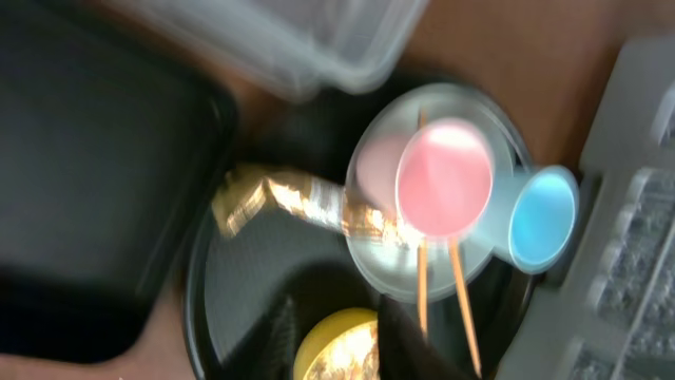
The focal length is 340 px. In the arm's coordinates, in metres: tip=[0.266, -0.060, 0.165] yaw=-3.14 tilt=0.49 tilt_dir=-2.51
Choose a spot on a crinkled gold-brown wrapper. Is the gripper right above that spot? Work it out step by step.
Crinkled gold-brown wrapper: pixel (261, 188)
Going straight down, the gripper lands at: (251, 207)
Offset right in the picture ≈ 0.007 m
Offset up in the picture ≈ 0.012 m
Picture right, in the arm's axes = (cos(yaw), sin(yaw)) = (cos(-3.14), sin(-3.14)) = (-1.000, -0.002)
Picture up, in the arm's axes = (-sin(yaw), cos(yaw)) = (0.002, -1.000)
Move = offset right × picture right + offset up × picture up = 0.007 × (-1.000, -0.002) + 0.012 × (0.002, -1.000) = (-0.007, -0.012) m
New position = tip + move = (0.266, -0.060) + (-0.007, -0.012) = (0.259, -0.072) m
Distance to move = √((-0.007)² + (-0.012)²) = 0.014 m
Lined up (within 0.02 m)? 0.014 < 0.02, so yes
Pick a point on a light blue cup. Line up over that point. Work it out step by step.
Light blue cup: pixel (523, 227)
Going straight down, the gripper lands at: (251, 207)
Offset right in the picture ≈ 0.222 m
Offset up in the picture ≈ -0.030 m
Picture right, in the arm's axes = (cos(yaw), sin(yaw)) = (cos(-3.14), sin(-3.14)) = (-1.000, -0.002)
Picture up, in the arm's axes = (-sin(yaw), cos(yaw)) = (0.002, -1.000)
Move = offset right × picture right + offset up × picture up = 0.222 × (-1.000, -0.002) + (-0.030) × (0.002, -1.000) = (-0.222, 0.030) m
New position = tip + move = (0.266, -0.060) + (-0.222, 0.030) = (0.044, -0.030) m
Distance to move = √((-0.222)² + 0.030²) = 0.224 m
Already lined up (within 0.02 m)? 0.224 ≥ 0.02, so no
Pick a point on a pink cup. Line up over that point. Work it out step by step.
Pink cup: pixel (444, 174)
Going straight down, the gripper lands at: (251, 207)
Offset right in the picture ≈ 0.125 m
Offset up in the picture ≈ 0.021 m
Picture right, in the arm's axes = (cos(yaw), sin(yaw)) = (cos(-3.14), sin(-3.14)) = (-1.000, -0.002)
Picture up, in the arm's axes = (-sin(yaw), cos(yaw)) = (0.002, -1.000)
Move = offset right × picture right + offset up × picture up = 0.125 × (-1.000, -0.002) + 0.021 × (0.002, -1.000) = (-0.125, -0.021) m
New position = tip + move = (0.266, -0.060) + (-0.125, -0.021) = (0.141, -0.081) m
Distance to move = √((-0.125)² + (-0.021)²) = 0.127 m
Already lined up (within 0.02 m)? 0.127 ≥ 0.02, so no
